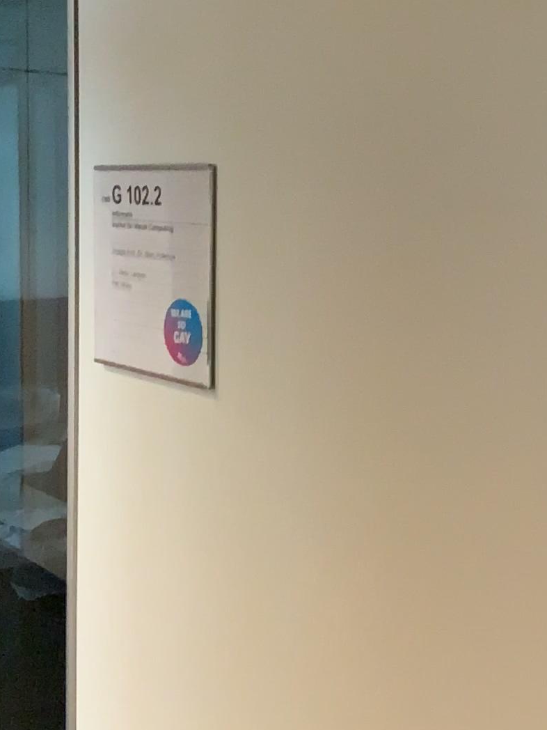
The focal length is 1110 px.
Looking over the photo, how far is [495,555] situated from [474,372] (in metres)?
0.13

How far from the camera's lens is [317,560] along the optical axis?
0.96 metres

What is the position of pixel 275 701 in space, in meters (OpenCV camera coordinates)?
(0.00, 0.30, 1.02)

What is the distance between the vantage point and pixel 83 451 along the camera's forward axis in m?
1.25

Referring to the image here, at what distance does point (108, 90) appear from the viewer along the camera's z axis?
1.15 meters

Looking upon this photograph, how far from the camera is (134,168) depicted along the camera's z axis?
1120 mm

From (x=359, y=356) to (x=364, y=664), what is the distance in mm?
249

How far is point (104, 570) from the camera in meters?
1.23

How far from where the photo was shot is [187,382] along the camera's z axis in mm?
1084

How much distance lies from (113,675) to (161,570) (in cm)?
17

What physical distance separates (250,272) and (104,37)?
343 mm

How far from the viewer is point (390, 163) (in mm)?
843

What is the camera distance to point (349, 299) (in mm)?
894

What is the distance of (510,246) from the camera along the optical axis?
29.9 inches

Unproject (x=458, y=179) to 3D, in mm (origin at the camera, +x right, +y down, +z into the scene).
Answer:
(133, -134, 790)

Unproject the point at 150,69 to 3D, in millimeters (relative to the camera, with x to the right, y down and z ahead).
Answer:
(-123, -294, 1088)
